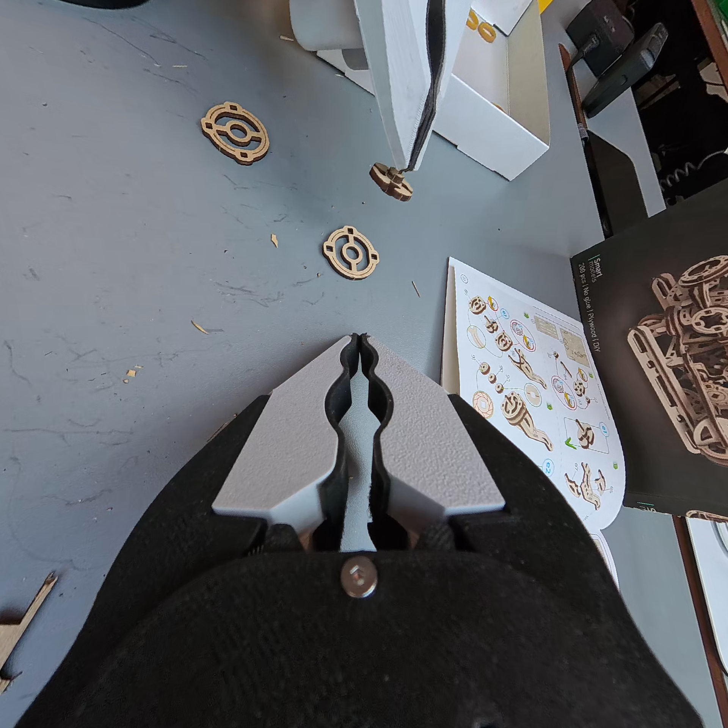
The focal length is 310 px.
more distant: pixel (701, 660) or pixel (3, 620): pixel (701, 660)
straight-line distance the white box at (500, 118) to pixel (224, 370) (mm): 238
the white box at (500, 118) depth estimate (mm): 205
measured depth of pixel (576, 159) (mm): 313
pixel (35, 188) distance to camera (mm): 111
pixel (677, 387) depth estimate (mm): 193
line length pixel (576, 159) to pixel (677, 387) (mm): 255
